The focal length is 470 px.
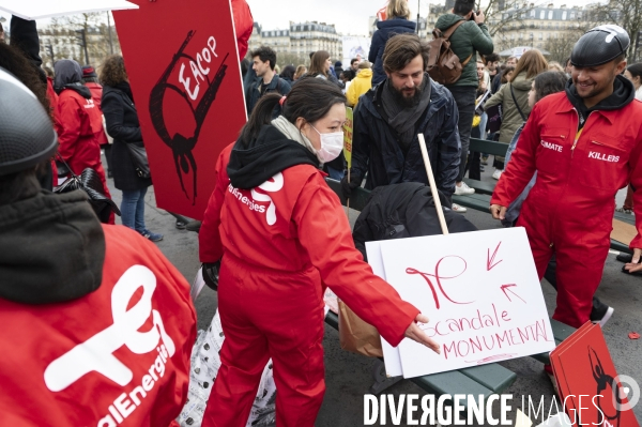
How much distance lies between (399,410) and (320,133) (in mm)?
1647

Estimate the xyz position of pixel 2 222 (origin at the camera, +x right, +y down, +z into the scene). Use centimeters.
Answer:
(-50, 1, 74)

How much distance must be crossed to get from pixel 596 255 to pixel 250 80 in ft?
16.5

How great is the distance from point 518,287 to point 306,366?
1045 mm

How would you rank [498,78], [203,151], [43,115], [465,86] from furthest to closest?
[498,78] > [465,86] > [203,151] > [43,115]

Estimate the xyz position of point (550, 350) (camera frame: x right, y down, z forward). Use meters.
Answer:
(1.06, 0.63, 2.17)

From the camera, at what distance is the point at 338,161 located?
617cm

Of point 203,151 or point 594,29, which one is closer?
point 594,29

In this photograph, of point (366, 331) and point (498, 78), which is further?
point (498, 78)

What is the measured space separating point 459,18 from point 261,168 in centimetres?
346

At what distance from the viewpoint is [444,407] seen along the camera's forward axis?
2.26 meters

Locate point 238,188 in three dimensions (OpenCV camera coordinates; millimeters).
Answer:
(-348, -103, 1977)

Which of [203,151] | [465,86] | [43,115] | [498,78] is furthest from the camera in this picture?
[498,78]

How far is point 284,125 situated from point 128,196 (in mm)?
3323

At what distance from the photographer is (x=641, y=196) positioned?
2.54 m

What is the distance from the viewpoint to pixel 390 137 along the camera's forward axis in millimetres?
3135

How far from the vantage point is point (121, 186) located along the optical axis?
15.2 feet

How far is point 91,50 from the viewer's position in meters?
32.5

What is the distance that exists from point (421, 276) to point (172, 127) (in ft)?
7.77

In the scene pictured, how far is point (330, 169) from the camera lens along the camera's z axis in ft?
21.0

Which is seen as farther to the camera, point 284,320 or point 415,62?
point 415,62

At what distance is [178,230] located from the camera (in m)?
5.52

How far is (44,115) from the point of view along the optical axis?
0.85 metres
